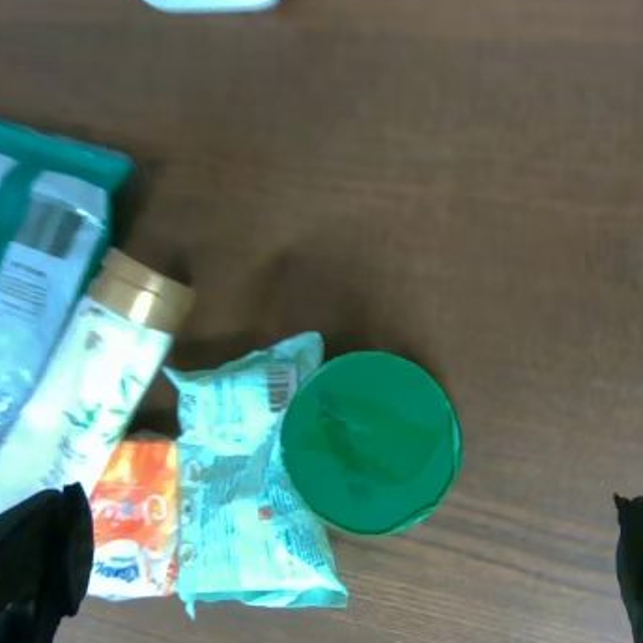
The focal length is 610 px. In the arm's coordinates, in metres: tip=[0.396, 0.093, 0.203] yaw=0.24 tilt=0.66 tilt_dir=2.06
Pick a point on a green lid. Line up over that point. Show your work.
Green lid: pixel (369, 436)
Spot straight below the gripper: (407, 478)
Error right in the image ≈ -0.013 m
Error up in the image ≈ 0.014 m
Image right, in the arm's axes = (cos(yaw), sin(yaw)) = (cos(0.24), sin(0.24)) = (0.971, 0.238)
Image up, in the arm's axes = (-sin(yaw), cos(yaw)) = (-0.238, 0.971)
Move = error right × image right + error up × image up = -0.013 × (0.971, 0.238) + 0.014 × (-0.238, 0.971) = (-0.016, 0.011) m
Goal = tip + move = (0.396, 0.093) + (-0.016, 0.011) = (0.380, 0.104) m
Distance to move = √((-0.016)² + 0.011²) = 0.019 m
Lined up before moving (within 0.02 m)? 0.019 < 0.02, so yes
